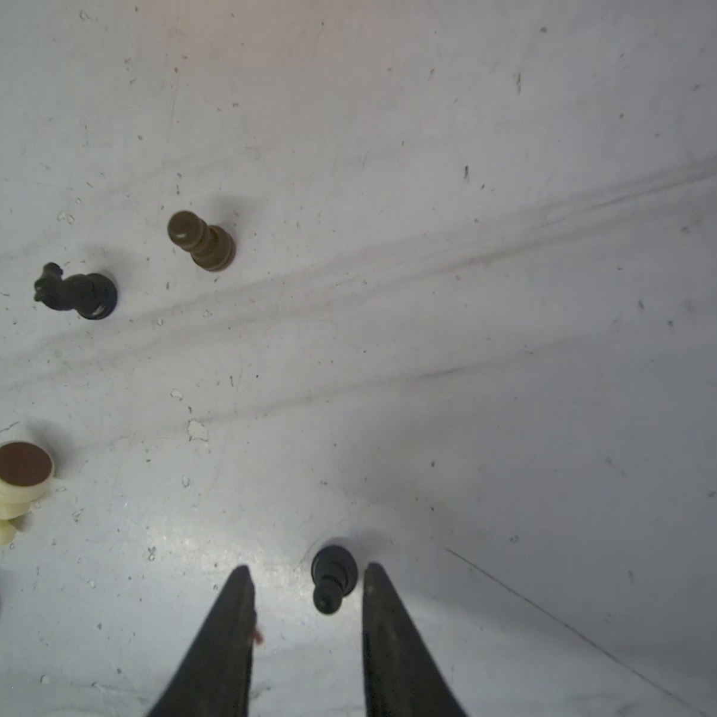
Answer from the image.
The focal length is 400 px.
> Is the brown pawn at (202, 240) at a distance of less than 0.06 meters from the tips of the gripper fingers? Reply YES or NO.
NO
